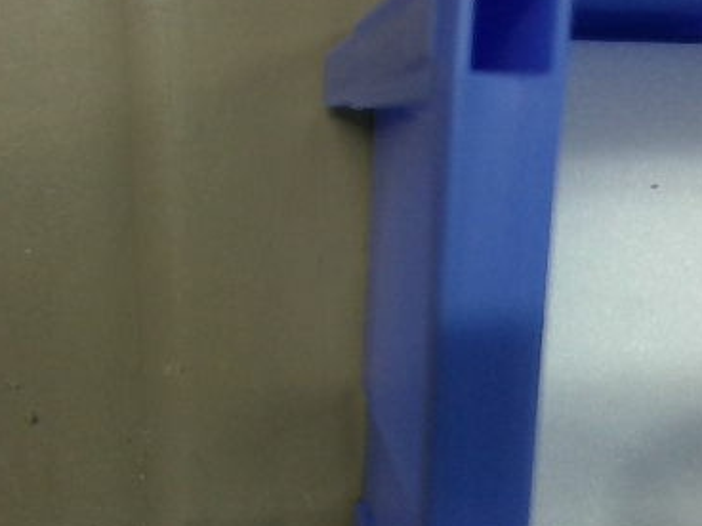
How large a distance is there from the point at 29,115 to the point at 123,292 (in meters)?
0.049

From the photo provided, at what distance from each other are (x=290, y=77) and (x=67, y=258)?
0.233ft

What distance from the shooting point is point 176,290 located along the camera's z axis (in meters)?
0.220

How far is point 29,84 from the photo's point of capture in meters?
0.208

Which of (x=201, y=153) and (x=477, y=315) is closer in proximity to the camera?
(x=477, y=315)

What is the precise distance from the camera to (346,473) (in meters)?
0.234

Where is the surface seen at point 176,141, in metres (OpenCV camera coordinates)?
(-0.043, -0.030, 0.214)

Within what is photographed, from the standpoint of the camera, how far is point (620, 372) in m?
0.215

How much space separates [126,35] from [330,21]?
0.161 ft

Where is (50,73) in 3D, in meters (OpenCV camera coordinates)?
(-0.072, -0.046, 0.208)

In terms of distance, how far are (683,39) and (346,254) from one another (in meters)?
0.092

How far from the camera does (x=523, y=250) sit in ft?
0.311

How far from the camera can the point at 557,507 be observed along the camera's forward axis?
21.7cm

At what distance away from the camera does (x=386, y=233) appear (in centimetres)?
21.0

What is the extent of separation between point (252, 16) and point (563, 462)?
13.1 cm

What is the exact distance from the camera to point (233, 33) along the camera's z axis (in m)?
0.211

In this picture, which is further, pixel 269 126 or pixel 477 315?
pixel 269 126

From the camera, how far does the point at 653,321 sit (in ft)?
0.711

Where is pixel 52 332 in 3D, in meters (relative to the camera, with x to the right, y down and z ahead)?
(-0.075, 0.018, 0.218)

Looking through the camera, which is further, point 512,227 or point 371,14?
point 371,14
